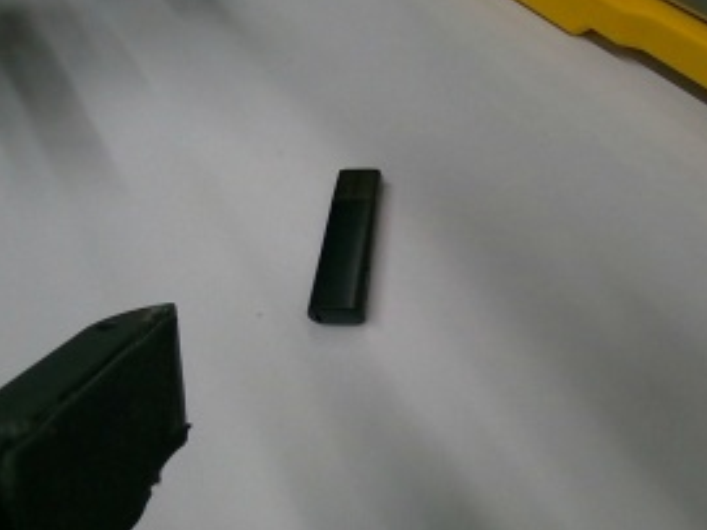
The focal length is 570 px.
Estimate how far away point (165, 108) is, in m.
0.254
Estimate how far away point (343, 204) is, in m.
0.201
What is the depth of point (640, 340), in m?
0.171
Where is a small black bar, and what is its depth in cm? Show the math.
Location: (337, 298)
Opposite edges: (324, 243), (371, 249)
Size in the image = sqrt((371 - 324)^2 + (249 - 243)^2) = 47 px
True size: about 1.6 cm
Depth = focal length * true size / size in the image = 570 * 1.6 / 47 = 19.4 cm
